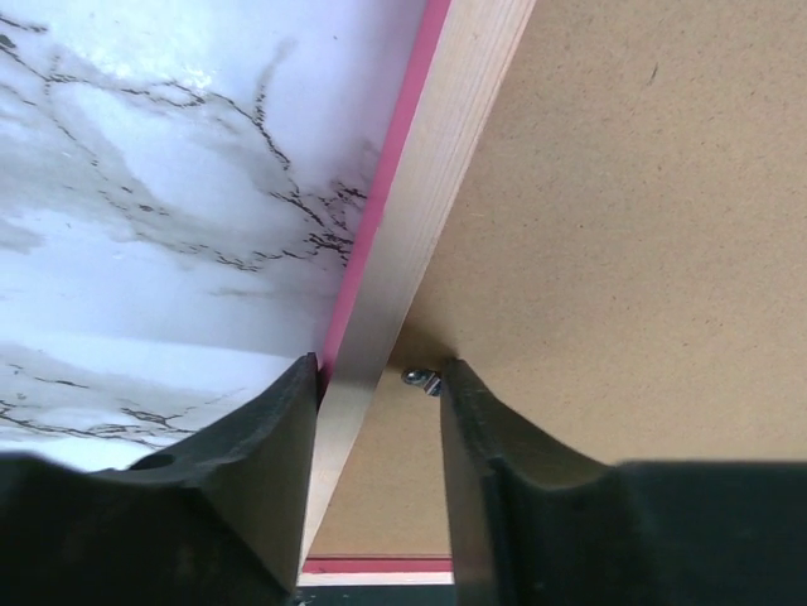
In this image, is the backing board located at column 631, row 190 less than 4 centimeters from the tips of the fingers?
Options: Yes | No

No

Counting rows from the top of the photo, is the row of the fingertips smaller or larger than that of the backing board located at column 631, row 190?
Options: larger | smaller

larger

